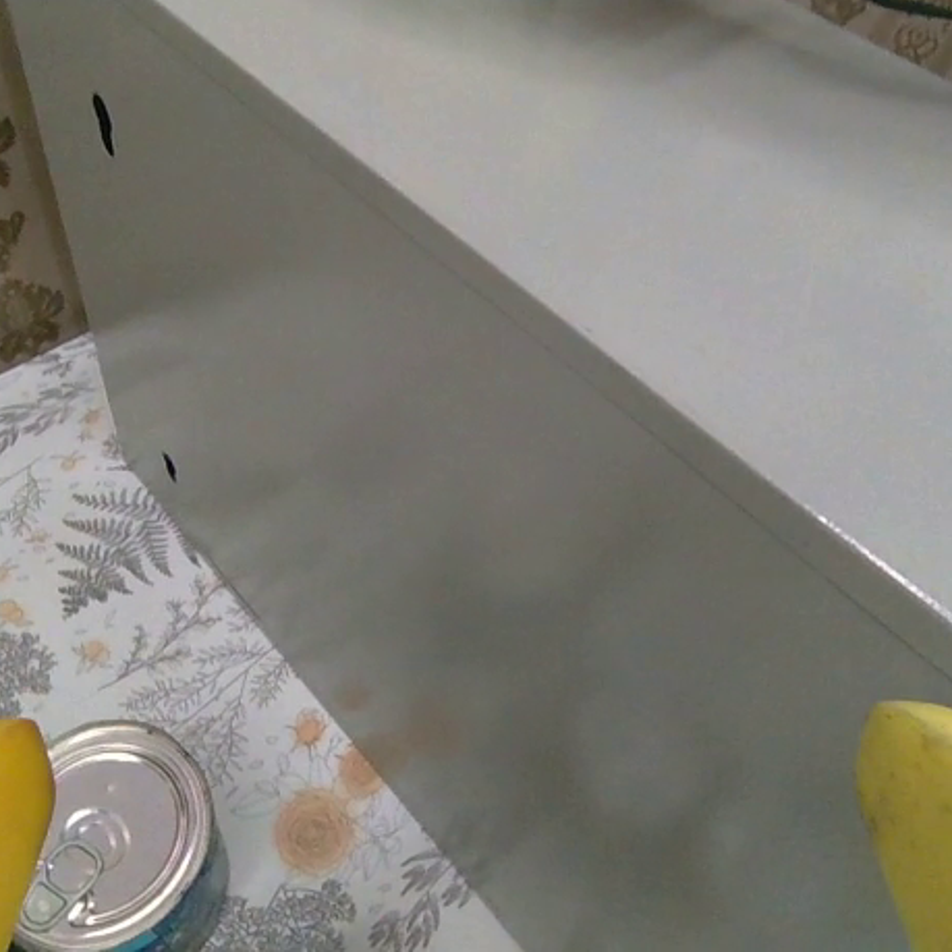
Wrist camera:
**Please state the horizontal and vertical adjustment that aligns the gripper's axis with the blue can at x=121, y=847.
a: right by 12.5 cm, then up by 20.1 cm
b: left by 12.5 cm, then up by 20.1 cm
c: right by 12.5 cm, then down by 20.1 cm
d: left by 12.5 cm, then down by 20.1 cm**
d

**I need the approach-axis distance from the fingertips to the blue can at x=121, y=847.
a: 7.3 cm
b: 3.7 cm
c: 14.4 cm**
c

